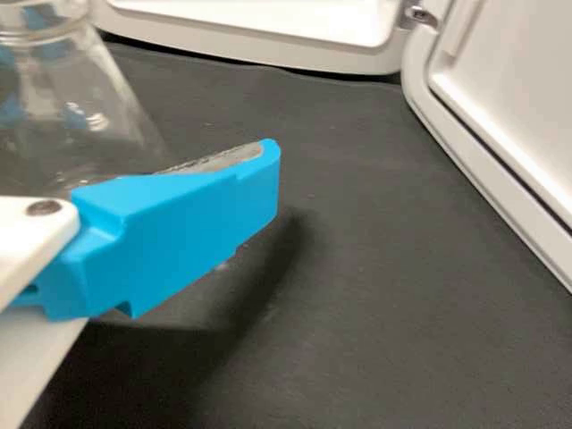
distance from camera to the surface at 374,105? The camera is 288mm from the surface at 374,105.
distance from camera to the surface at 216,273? The camera is 188mm from the surface at 216,273.
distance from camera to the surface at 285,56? The camera is 300mm from the surface at 285,56.
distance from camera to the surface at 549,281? The camera is 202mm from the surface at 549,281.
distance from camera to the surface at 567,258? The camera is 193mm from the surface at 567,258.
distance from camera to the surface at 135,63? The camera is 295mm from the surface at 135,63.
